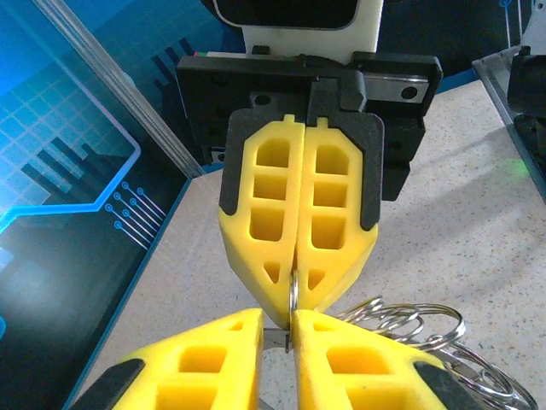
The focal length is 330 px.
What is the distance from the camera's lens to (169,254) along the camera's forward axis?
0.712 metres

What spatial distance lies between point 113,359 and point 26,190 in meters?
0.341

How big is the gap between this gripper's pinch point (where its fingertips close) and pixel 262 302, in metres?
0.013

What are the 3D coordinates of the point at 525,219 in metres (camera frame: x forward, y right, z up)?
(0.377, 0.291, -0.017)

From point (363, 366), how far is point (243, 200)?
2.27 inches

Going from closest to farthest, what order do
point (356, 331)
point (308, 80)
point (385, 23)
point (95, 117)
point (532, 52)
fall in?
1. point (356, 331)
2. point (308, 80)
3. point (532, 52)
4. point (385, 23)
5. point (95, 117)

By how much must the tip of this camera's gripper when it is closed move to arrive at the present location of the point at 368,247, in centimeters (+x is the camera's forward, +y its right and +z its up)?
(0.9, 2.8, 2.1)

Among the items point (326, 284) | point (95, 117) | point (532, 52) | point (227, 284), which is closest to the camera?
point (326, 284)

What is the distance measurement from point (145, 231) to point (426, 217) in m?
0.630

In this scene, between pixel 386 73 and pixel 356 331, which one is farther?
pixel 386 73

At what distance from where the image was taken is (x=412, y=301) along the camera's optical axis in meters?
0.377

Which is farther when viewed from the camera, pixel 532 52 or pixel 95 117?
pixel 95 117

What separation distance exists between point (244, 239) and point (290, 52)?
8.1 centimetres

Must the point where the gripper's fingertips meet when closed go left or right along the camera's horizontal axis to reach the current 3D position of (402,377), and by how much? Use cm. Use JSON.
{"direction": "right", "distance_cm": 2.2}

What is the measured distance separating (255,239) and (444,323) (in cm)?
32.6

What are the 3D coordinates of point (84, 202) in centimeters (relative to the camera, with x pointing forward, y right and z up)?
(68.6, -39.3, 0.5)

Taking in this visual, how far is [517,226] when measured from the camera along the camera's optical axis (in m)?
0.376

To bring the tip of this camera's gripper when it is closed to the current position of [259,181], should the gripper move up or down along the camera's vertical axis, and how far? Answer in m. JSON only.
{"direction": "up", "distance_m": 0.042}

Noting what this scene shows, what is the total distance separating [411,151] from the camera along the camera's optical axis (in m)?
0.148

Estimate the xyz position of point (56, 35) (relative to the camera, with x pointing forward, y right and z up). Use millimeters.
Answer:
(713, -469, 366)

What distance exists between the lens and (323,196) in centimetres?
10.9

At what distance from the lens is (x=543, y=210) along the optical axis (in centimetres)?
37.3

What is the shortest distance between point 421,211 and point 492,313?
16.3 cm

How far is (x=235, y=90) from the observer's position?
129 mm

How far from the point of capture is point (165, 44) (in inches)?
28.78

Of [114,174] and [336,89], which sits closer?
[336,89]

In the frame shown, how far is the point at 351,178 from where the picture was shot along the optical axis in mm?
107
